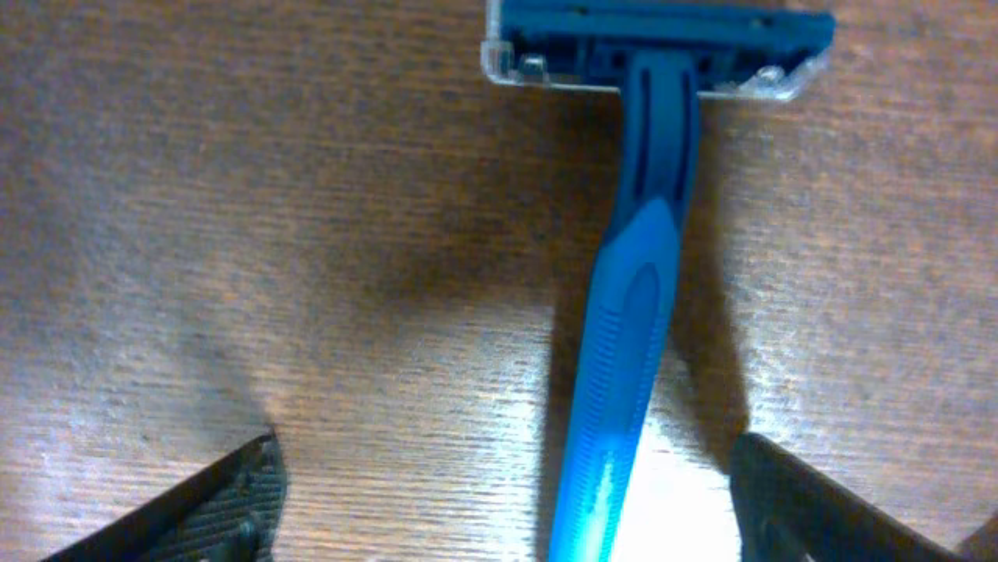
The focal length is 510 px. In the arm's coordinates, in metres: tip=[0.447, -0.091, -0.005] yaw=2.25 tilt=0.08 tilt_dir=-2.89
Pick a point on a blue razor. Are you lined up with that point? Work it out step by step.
Blue razor: at (666, 53)
Going straight down, the gripper lands at: (493, 453)
Gap right in the image ≈ 0.021 m
Gap up in the image ≈ 0.070 m
Image right, in the arm's axes = (cos(yaw), sin(yaw)) = (cos(2.25), sin(2.25)) = (-0.628, 0.778)
Image up, in the arm's axes = (-sin(yaw), cos(yaw)) = (-0.778, -0.628)
Move = gap right × image right + gap up × image up = 0.021 × (-0.628, 0.778) + 0.070 × (-0.778, -0.628) = (-0.068, -0.028) m
Goal = tip + move = (0.447, -0.091) + (-0.068, -0.028) = (0.379, -0.119) m
Distance to move = √((-0.068)² + (-0.028)²) = 0.074 m
Lined up (within 0.02 m)? 0.074 ≥ 0.02, so no
